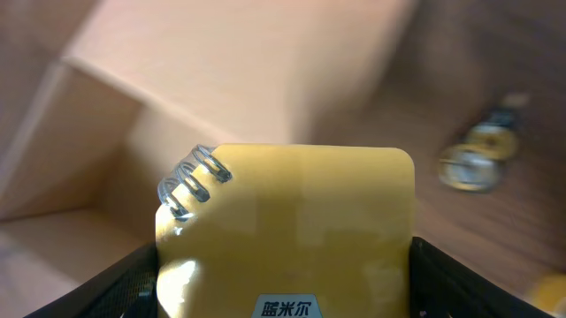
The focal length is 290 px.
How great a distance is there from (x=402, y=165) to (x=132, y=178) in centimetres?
28.2

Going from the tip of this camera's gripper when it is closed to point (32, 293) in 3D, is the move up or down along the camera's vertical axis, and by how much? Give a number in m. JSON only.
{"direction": "down", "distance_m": 0.112}

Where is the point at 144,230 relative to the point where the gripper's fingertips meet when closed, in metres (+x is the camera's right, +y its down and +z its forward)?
(-0.138, 0.040, 0.197)

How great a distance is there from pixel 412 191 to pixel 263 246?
0.157 feet

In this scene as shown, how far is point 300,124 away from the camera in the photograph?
7.03 inches

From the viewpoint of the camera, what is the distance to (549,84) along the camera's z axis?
247 millimetres

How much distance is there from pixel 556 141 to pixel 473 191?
0.080 meters

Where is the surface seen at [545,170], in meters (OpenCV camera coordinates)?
(0.228, 0.011, 0.245)

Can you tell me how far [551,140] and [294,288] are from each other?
287 mm

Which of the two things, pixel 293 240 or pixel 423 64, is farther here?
pixel 423 64

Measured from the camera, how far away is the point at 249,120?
7.19 inches

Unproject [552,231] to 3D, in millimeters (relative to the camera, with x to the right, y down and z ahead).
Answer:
(232, 63, 243)

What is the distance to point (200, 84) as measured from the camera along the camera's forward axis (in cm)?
18.9

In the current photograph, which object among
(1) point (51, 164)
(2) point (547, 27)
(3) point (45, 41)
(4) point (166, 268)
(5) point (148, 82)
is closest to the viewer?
(4) point (166, 268)

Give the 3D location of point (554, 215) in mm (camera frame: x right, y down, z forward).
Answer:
(234, 50, 243)

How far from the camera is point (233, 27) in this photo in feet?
0.636

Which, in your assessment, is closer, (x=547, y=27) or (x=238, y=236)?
(x=238, y=236)

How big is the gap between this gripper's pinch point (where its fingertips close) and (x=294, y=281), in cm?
1.5

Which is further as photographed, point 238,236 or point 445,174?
point 445,174

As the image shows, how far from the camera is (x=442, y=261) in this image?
7.5cm

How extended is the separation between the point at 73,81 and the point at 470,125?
32.7 centimetres

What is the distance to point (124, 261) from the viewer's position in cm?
7.5

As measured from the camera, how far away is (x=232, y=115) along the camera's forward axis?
18.4cm

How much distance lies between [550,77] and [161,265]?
331 mm

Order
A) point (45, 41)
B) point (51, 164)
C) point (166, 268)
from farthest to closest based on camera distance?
point (45, 41), point (51, 164), point (166, 268)

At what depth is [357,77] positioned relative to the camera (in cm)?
18.0

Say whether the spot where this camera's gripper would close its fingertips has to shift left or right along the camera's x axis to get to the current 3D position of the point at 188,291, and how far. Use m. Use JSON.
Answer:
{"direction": "left", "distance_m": 0.025}
